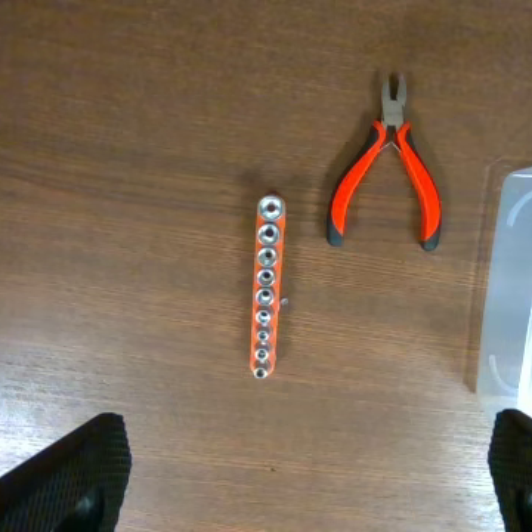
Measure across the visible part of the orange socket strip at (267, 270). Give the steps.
Physical size ≈ 12.1 cm
Edges: (261, 377), (272, 196)
Apparent size = √((272 − 261)² + (377 − 196)²) = 181 px
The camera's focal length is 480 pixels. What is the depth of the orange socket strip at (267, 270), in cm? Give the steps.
Depth = focal length × physical size / apparent size = 480 × 12.1 / 181 = 32.1 cm
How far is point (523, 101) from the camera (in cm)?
30.8
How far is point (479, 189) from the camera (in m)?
0.32
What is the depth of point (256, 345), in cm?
31.9
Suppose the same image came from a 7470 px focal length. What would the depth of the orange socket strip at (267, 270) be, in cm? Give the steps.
Depth = focal length × physical size / apparent size = 7470 × 12.1 / 181 = 499.4 cm
